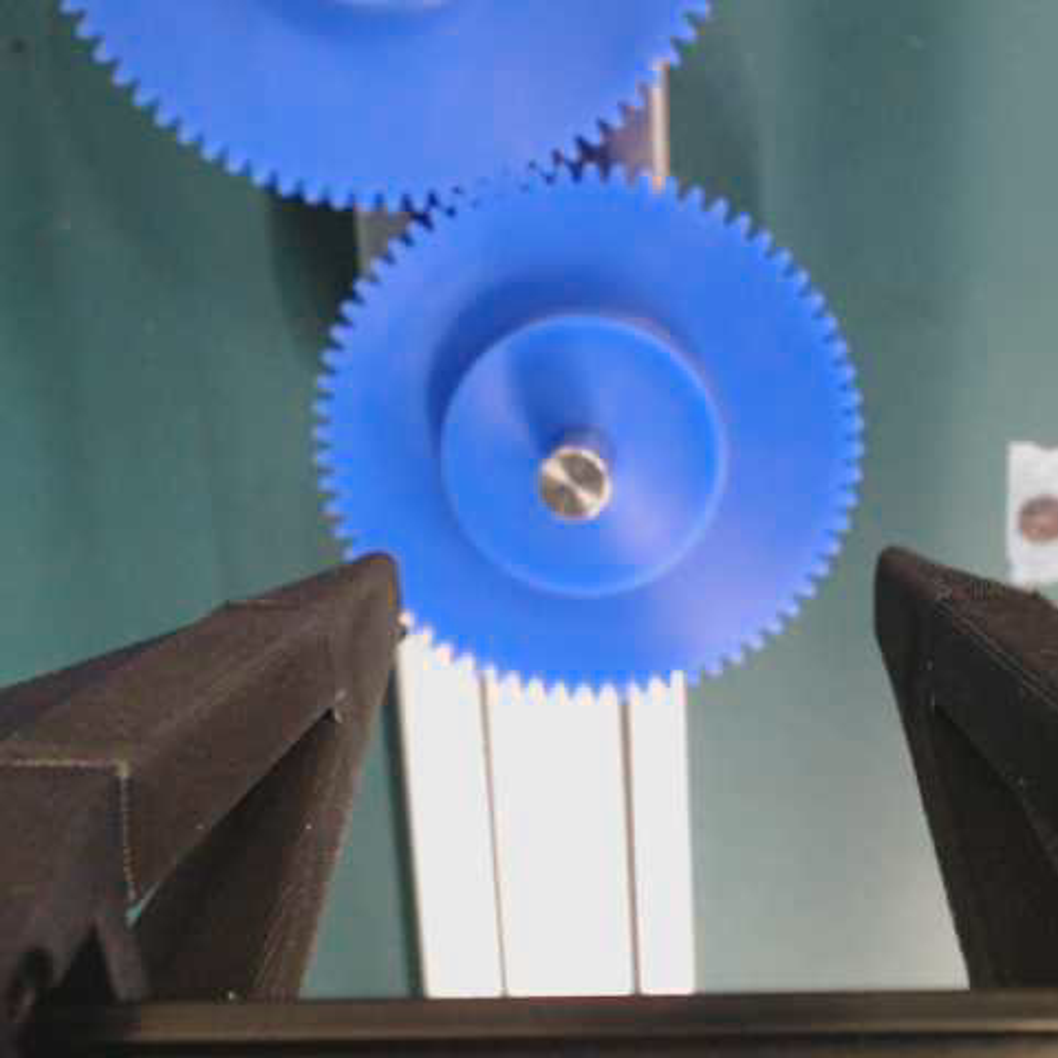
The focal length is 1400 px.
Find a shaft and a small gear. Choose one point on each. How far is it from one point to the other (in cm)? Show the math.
Shaft: pixel (574, 479), depth ≈ 23.4 cm
Small gear: pixel (587, 430), depth ≈ 24.8 cm
Difference in the image plane ≈ 0.9 cm
Depth difference = 24.8 - 23.4 = 1.4 cm
Straight-line distance = sqrt(difference in the image plane^2 + depth difference^2) = sqrt(0.9^2 + 1.4^2) = 1.7 cm
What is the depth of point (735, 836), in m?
0.341
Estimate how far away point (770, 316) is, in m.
0.251
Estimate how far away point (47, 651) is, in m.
0.333
